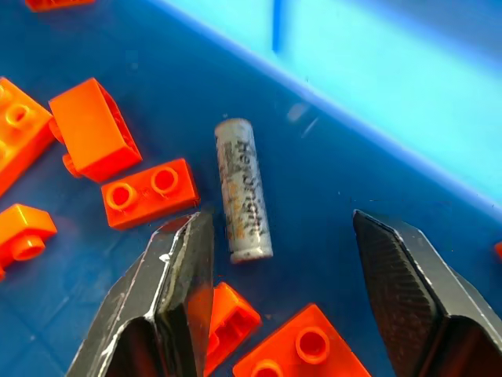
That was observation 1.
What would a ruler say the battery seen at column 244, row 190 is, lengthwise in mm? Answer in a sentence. Along its longest axis, the battery seen at column 244, row 190 measures 49 millimetres.
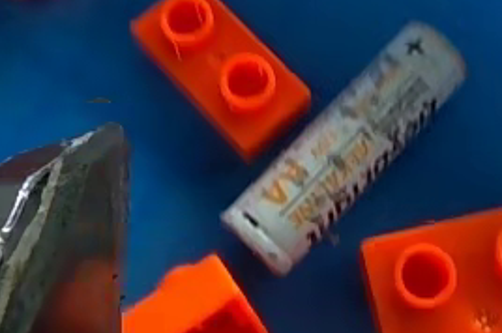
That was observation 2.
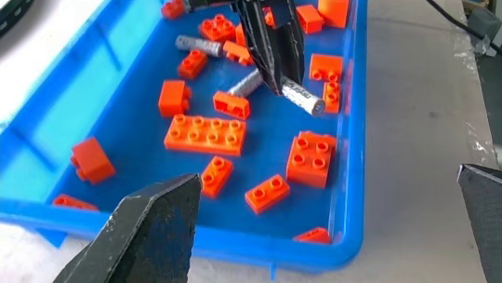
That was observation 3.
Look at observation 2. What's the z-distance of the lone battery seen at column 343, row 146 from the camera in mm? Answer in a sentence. The lone battery seen at column 343, row 146 has a depth from the camera of 120 millimetres.
